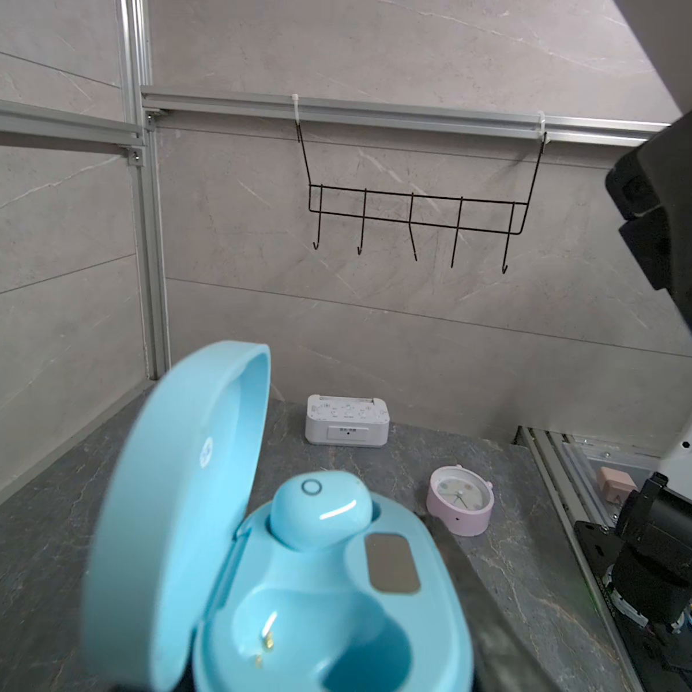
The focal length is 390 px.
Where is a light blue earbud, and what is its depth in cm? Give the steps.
Position in the image: (321, 510)
Opposite edges: (270, 520), (369, 497)
Apparent size = sqrt((369 - 270)^2 + (520 - 497)^2) = 102 px
Actual size: about 2.1 cm
Depth = focal length * actual size / apparent size = 390 * 2.1 / 102 = 8.0 cm
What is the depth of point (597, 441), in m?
0.721
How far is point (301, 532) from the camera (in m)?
0.077
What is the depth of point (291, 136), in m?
0.651
